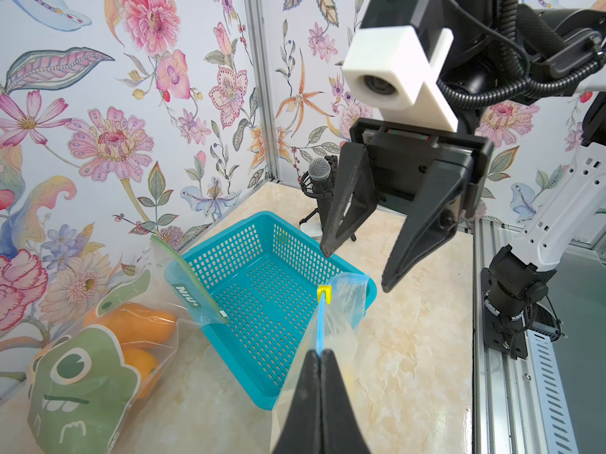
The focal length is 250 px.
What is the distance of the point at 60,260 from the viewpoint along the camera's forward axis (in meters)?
0.504

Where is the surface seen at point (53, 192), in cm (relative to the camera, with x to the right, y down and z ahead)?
(-42.9, -5.6, 47.5)

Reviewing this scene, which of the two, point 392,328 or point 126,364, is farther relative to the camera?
point 392,328

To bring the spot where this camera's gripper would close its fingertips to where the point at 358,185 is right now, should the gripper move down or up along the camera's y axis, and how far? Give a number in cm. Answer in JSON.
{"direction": "up", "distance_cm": 7.8}

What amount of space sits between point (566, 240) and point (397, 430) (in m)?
0.383

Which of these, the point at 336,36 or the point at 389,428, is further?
the point at 336,36

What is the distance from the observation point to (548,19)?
17.5cm

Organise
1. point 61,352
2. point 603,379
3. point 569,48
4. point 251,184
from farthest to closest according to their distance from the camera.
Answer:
point 251,184, point 603,379, point 61,352, point 569,48

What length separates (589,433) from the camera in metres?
0.363

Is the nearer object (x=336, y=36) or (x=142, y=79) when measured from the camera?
(x=142, y=79)

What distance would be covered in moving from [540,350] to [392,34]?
0.618 m

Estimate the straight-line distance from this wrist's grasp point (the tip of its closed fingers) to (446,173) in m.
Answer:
0.119

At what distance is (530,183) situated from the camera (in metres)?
0.636

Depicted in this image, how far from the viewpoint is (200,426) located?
16.24 inches

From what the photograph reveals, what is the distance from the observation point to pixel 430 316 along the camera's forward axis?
52.0 cm

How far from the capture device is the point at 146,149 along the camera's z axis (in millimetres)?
596

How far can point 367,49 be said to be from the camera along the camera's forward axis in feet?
0.361

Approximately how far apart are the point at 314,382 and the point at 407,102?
0.118 m

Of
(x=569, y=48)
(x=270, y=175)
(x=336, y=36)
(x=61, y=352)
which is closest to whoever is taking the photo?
(x=569, y=48)

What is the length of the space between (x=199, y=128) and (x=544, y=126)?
0.866m

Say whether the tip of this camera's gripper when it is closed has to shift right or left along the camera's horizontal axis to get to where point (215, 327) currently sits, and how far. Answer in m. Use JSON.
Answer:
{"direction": "left", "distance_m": 0.144}

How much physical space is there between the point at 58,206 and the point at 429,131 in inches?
23.93

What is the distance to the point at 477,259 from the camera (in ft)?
2.059

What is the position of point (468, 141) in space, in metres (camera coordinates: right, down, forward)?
(0.102, -0.049, 0.147)

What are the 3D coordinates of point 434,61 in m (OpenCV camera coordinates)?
(0.063, -0.074, 0.115)

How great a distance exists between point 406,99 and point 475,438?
0.487m

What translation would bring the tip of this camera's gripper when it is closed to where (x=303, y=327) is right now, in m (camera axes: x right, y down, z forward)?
(-0.004, 0.139, 0.419)
